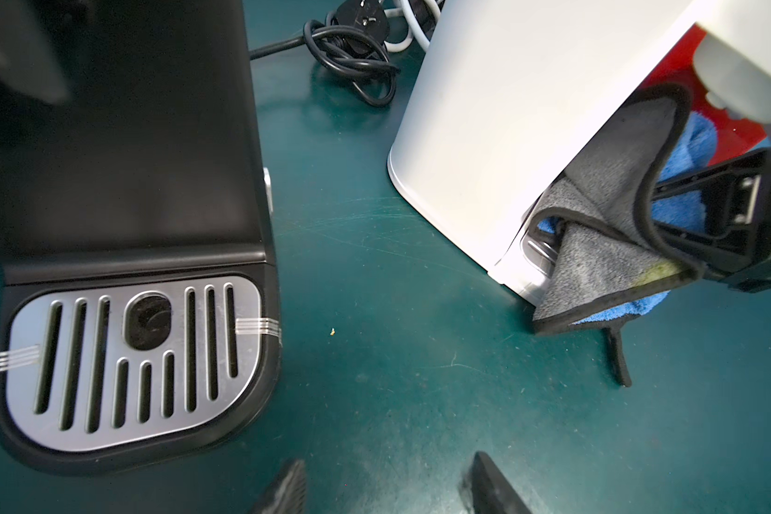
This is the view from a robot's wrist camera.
which is farther from the gripper fingertips, the white machine seen at (541, 51) or the drip tray seen at (145, 365)? the white machine
The black machine seen at (108, 190) stays where it is. Does the white machine seen at (541, 51) need to be moved left or right to reach it? left
In the image, does the black machine seen at (108, 190) appear up or down from the white machine seen at (541, 51)? down
Would a 8.2 centimetres advance of the gripper leave its fingertips short of the spot where they're even with the black machine seen at (108, 190)? no
